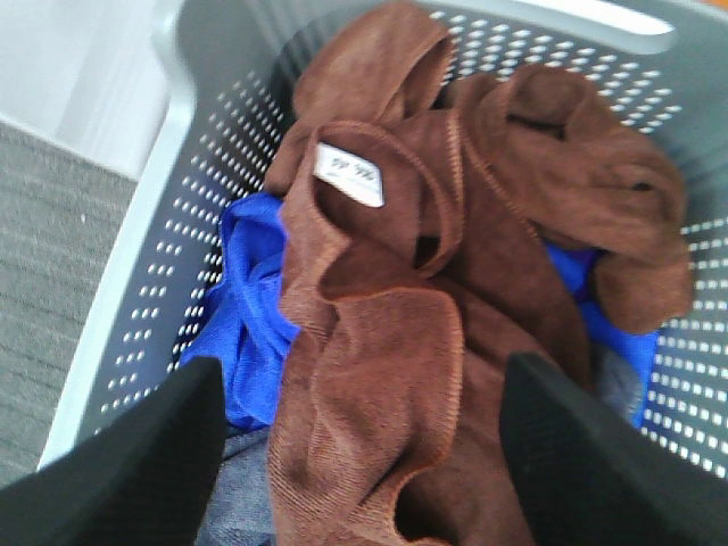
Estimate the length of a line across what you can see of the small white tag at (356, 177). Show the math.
Actual span ≈ 3.2 cm
Edges: (316, 157), (381, 190)
Apparent span = √((381 - 316)² + (190 - 157)²) = 73 px
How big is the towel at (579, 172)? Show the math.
Actual span ≈ 14.5 cm
Edges: (502, 84), (690, 299)
Apparent span = √((690 - 502)² + (299 - 84)²) = 286 px
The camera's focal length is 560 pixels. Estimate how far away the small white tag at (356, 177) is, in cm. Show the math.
Distance from the camera = focal length · actual span / apparent span = 560 · 3.2 / 73 = 24.5 cm
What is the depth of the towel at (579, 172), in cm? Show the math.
Distance from the camera = focal length · actual span / apparent span = 560 · 14.5 / 286 = 28.4 cm
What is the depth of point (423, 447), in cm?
26.0
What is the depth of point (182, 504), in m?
0.10
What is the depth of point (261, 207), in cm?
30.5
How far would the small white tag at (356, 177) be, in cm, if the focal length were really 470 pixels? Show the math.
Distance from the camera = focal length · actual span / apparent span = 470 · 3.2 / 73 = 20.6 cm
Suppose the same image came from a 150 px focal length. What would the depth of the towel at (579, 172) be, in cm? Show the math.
Distance from the camera = focal length · actual span / apparent span = 150 · 14.5 / 286 = 7.6 cm
